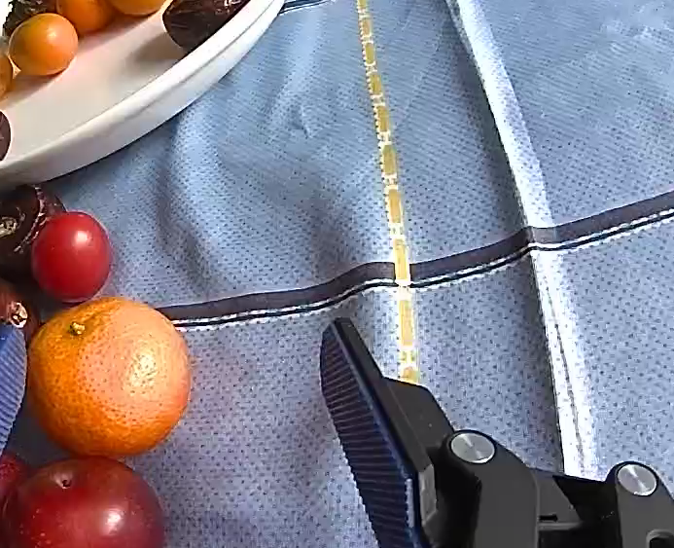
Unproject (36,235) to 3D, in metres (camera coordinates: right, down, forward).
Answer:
(-0.103, -0.012, 0.187)

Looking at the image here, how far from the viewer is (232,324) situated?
18.1cm

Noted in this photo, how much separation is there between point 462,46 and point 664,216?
10.5cm

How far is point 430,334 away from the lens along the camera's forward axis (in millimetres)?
161

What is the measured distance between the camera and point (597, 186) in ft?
0.552

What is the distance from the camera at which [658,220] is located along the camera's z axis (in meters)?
0.156

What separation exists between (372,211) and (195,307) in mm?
63

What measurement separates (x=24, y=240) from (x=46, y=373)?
0.276 feet

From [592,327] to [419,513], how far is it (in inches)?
3.53

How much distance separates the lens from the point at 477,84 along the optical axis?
0.205 m

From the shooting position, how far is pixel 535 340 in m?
0.149

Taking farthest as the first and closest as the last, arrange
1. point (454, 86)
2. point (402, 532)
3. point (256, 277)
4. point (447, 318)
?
point (454, 86)
point (256, 277)
point (447, 318)
point (402, 532)

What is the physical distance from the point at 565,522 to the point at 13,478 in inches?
5.32

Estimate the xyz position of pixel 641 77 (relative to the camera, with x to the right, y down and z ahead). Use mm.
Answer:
(111, -61, 184)

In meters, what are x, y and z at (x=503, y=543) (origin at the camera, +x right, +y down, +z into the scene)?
(0.023, 0.034, 0.068)

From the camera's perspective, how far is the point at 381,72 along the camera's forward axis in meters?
0.226

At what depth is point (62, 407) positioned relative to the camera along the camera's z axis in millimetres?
134

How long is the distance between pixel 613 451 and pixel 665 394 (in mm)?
19

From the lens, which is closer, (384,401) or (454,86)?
(384,401)

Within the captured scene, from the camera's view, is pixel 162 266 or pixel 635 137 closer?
pixel 635 137

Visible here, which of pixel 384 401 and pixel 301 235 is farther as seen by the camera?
pixel 301 235

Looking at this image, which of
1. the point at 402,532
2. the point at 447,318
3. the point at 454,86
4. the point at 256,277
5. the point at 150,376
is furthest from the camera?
the point at 454,86

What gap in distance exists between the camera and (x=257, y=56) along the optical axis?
0.256 meters
